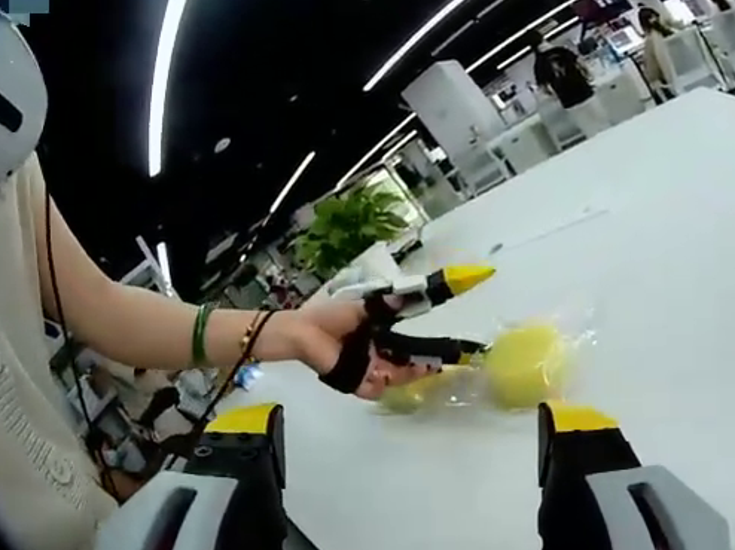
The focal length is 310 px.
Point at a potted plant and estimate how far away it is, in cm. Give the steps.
Location: (359, 219)
Endpoints: (297, 258), (396, 195)
Span in the image = √((396 - 297)² + (258 - 195)²) = 117 px
True span ≈ 37.4 cm
Depth = focal length × true span / span in the image = 310 × 37.4 / 117 = 99.1 cm
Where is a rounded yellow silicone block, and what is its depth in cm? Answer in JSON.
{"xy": [528, 364], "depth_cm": 24.8}
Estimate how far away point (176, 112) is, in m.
2.021
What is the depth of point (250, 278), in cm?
560.3
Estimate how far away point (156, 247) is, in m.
3.522
